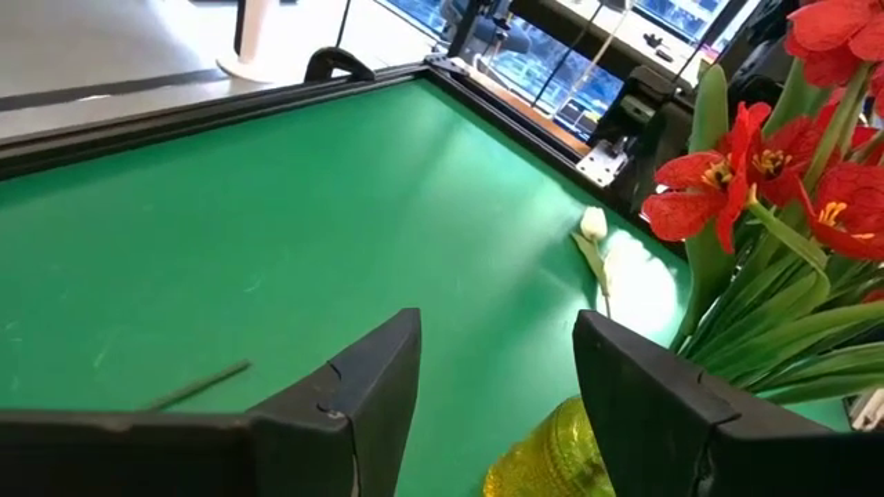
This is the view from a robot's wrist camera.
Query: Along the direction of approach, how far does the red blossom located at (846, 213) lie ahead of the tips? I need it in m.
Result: Around 0.03 metres to go.
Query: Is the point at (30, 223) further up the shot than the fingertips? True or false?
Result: True.
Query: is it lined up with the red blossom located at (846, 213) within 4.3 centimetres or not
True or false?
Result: False
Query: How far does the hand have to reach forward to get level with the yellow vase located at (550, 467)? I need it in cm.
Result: Roughly 9 centimetres ahead of the tips.
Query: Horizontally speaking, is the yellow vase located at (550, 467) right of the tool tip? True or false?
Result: True
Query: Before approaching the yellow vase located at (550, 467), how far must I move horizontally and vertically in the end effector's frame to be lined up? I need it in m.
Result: The gripper should go 0.05 metres to the right and 0.14 metres down.
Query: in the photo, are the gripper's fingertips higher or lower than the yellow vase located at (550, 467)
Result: The gripper's fingertips are higher in the photo.
